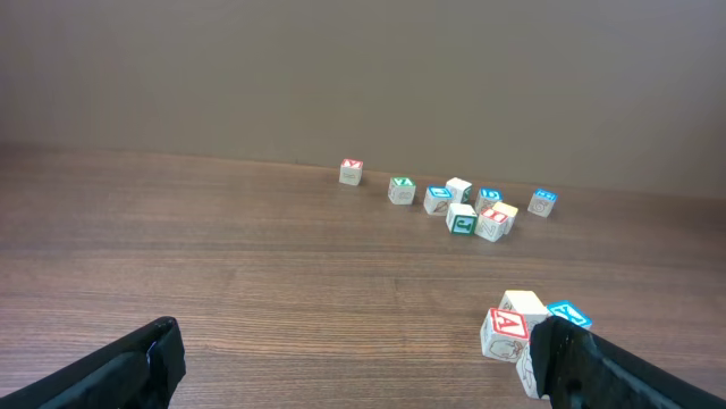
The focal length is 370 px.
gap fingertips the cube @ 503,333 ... 24.2 centimetres
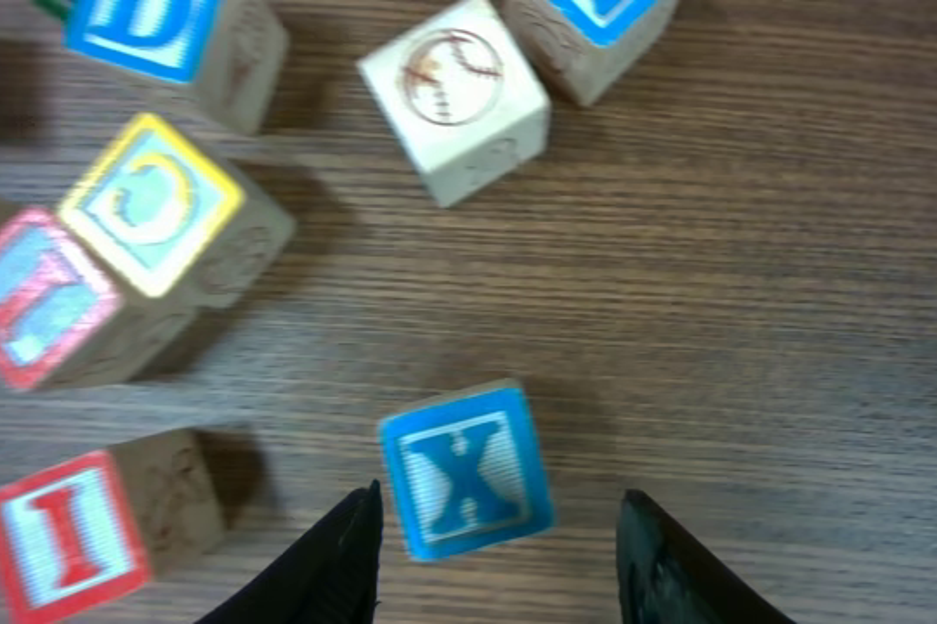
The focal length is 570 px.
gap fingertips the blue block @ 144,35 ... 12.0 centimetres
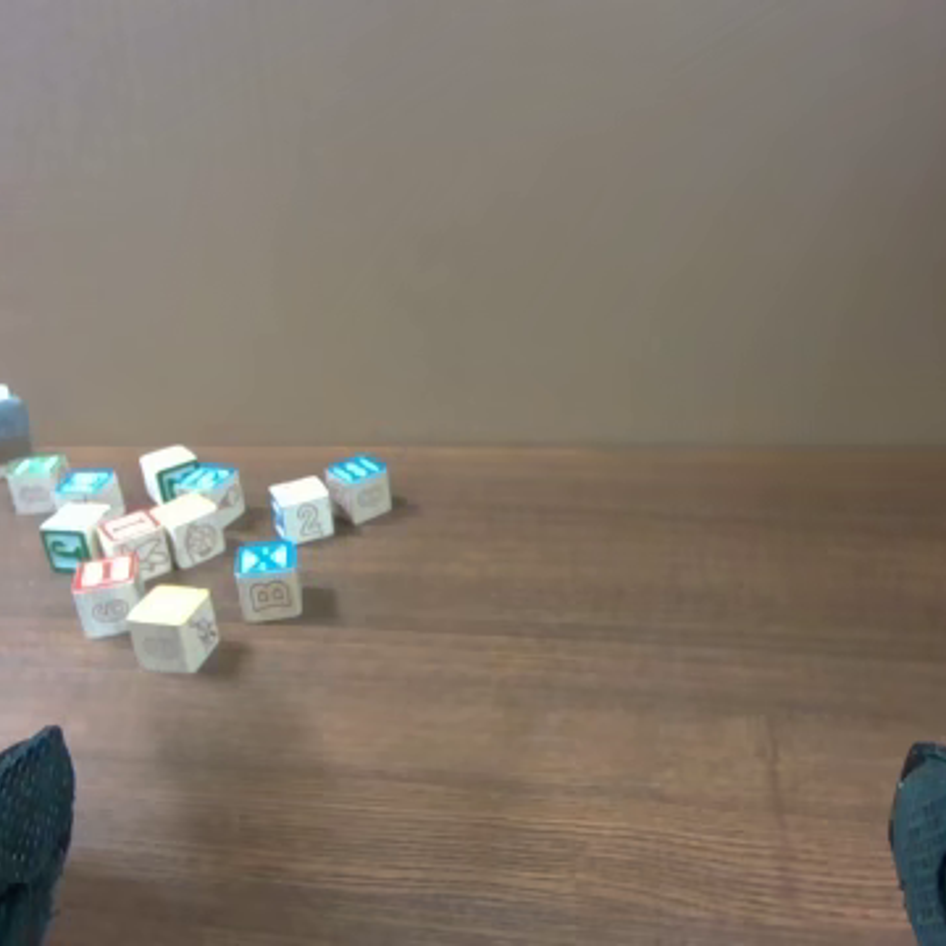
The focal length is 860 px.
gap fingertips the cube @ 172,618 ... 34.1 centimetres
